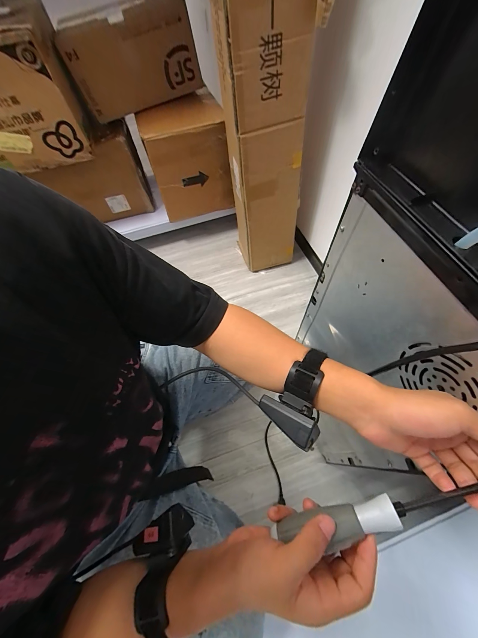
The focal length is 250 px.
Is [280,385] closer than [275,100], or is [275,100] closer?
[280,385]

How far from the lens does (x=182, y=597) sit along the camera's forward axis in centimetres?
21.1

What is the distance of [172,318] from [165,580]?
258 mm

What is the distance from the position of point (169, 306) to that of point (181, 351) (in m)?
0.283

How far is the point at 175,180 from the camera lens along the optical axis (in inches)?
37.54

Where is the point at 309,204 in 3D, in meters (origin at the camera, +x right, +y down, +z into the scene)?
(0.460, -0.746, 1.620)

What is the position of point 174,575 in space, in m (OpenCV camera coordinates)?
(-0.062, 0.247, 0.239)

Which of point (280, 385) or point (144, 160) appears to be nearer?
point (280, 385)

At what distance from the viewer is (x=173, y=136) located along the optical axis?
859 mm

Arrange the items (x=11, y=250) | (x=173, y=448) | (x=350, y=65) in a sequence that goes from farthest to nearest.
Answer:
1. (x=350, y=65)
2. (x=173, y=448)
3. (x=11, y=250)

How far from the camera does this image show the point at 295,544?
0.198 metres

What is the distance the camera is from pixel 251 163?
0.740 metres

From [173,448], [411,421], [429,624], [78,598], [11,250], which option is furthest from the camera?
[429,624]

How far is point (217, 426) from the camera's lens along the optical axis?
834mm

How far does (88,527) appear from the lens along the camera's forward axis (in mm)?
256

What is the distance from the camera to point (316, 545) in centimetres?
19.7

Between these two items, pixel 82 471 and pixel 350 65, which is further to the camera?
pixel 350 65

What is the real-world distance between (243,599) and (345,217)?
399 millimetres

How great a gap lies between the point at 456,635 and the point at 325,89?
154.3 centimetres

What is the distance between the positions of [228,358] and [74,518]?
22.1 cm

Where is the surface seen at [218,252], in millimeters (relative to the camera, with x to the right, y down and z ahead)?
(-101, -331, 1225)

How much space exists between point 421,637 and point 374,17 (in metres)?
1.371

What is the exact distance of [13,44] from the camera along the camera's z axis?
59.2 cm
